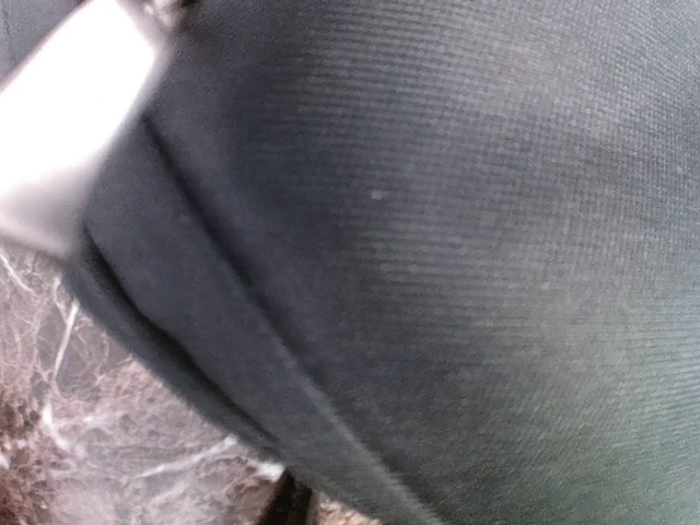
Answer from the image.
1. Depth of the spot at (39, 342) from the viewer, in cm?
10.9 cm
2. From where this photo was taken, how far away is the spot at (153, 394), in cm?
11.0 cm
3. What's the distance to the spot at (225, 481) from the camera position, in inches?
4.2 in
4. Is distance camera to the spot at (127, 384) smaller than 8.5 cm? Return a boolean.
false
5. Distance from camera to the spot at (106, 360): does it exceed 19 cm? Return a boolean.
false
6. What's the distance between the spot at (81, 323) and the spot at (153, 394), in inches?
1.5 in
